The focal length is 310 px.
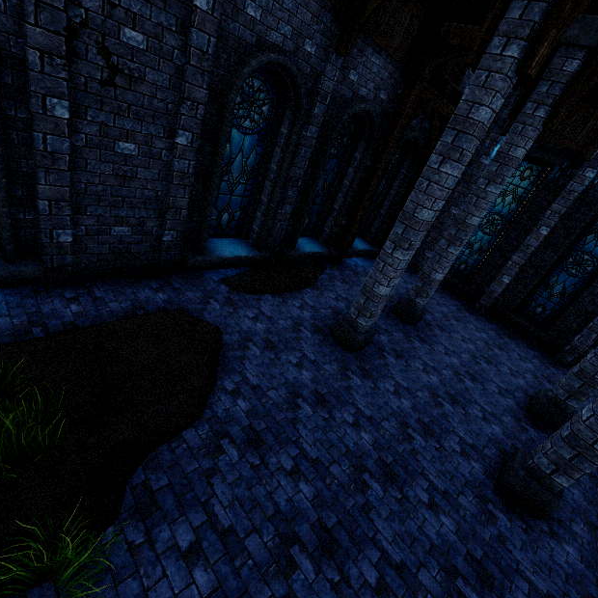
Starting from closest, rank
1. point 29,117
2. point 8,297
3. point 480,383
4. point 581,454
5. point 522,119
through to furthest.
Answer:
point 29,117, point 581,454, point 8,297, point 522,119, point 480,383

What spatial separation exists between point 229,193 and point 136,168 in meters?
2.33

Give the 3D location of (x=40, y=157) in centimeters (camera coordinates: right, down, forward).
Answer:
(-371, -203, 440)

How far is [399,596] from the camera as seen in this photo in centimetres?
345

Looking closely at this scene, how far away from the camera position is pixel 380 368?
22.5ft

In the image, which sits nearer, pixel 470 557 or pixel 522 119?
pixel 470 557

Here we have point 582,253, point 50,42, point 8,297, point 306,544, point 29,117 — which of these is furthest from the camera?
point 582,253

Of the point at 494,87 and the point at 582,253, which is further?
the point at 582,253

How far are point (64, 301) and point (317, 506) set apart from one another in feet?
17.1

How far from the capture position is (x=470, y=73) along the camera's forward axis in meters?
10.4

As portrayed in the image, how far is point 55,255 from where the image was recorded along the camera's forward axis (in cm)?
525

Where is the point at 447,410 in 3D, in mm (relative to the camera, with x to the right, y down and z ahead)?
(3077, 2319, 6454)

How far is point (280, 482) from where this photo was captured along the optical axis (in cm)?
402

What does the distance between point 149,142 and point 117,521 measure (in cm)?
544

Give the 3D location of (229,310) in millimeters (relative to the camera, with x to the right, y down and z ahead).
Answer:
(-1530, 245, 6732)

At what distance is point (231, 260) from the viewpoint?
25.0 feet

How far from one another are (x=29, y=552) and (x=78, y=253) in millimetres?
4532

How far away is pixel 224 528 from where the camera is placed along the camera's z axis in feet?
11.2

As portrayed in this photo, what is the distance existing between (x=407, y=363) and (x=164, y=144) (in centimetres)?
687

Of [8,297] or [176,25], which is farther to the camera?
[8,297]

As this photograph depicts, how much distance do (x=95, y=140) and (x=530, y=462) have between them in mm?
8558

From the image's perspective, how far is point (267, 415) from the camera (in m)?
4.82

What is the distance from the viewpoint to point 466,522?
14.7ft
